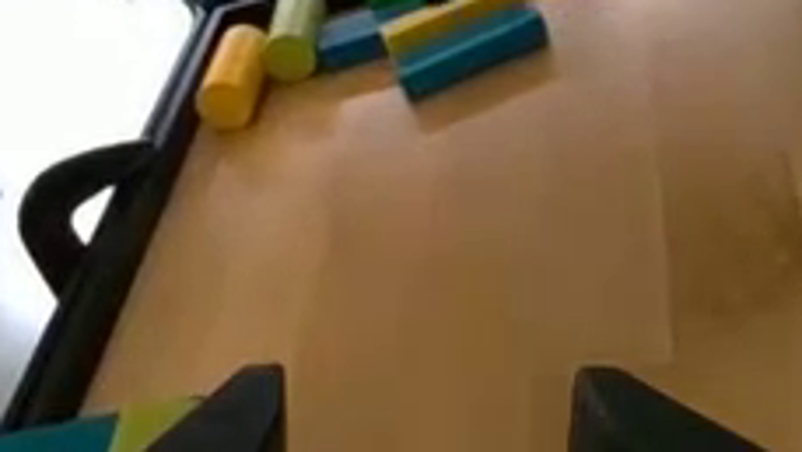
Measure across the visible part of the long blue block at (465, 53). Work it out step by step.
Physical size ≈ 7.4 cm
Opposite edges: (400, 82), (542, 21)
Apparent size = √((542 − 400)² + (82 − 21)²) = 155 px
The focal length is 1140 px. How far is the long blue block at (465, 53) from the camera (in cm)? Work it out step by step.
Depth = focal length × physical size ÷ apparent size = 1140 × 7.4 ÷ 155 = 54.4 cm
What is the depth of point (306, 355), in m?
0.45
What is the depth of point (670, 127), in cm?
47.1
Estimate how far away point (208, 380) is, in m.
0.46
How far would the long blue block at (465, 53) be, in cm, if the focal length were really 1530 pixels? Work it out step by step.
Depth = focal length × physical size ÷ apparent size = 1530 × 7.4 ÷ 155 = 73.0 cm
